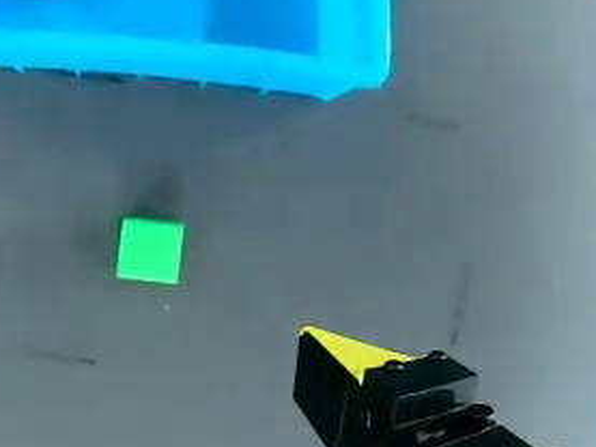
Along the camera's viewing axis, the surface at (x=261, y=93) is 25 cm out.
The distance between the lens and the surface at (x=7, y=26) is 20 cm.
In this image, the depth of the surface at (x=22, y=84) is roughly 21 cm.
In this photo, of the surface at (x=211, y=89) and the surface at (x=390, y=172), the more distant one is the surface at (x=390, y=172).
